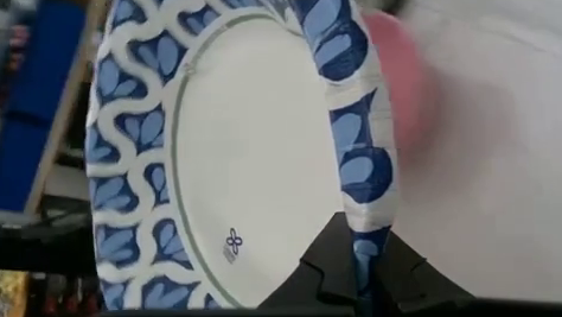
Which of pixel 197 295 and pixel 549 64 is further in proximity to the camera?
pixel 549 64

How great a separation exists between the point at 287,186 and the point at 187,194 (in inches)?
2.59

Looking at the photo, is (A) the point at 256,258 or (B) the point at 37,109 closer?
(A) the point at 256,258

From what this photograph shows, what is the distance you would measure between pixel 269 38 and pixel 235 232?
8.3 cm

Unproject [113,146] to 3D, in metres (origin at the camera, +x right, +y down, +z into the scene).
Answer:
(-0.081, -0.006, 0.193)

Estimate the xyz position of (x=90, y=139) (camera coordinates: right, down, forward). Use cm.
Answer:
(-9.0, -0.9, 19.0)

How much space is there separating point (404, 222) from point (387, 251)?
0.287 m

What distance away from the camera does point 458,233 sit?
0.986 ft

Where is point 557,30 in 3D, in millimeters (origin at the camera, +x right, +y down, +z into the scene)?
(209, -97, 277)

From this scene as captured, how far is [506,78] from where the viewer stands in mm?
301

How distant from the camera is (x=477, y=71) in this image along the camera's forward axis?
0.325 m

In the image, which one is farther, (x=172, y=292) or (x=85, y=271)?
(x=85, y=271)

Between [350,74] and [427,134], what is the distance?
29.6cm

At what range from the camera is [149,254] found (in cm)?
18.6

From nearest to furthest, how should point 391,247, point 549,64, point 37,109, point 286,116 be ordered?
1. point 391,247
2. point 286,116
3. point 549,64
4. point 37,109

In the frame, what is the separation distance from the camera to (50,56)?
181.3cm

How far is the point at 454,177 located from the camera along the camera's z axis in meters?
0.317

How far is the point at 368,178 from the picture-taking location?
0.258ft

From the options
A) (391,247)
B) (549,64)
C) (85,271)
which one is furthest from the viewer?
(85,271)

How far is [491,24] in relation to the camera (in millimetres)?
326

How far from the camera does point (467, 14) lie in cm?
34.9

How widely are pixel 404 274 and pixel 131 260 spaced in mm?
151

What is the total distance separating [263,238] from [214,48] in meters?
0.088
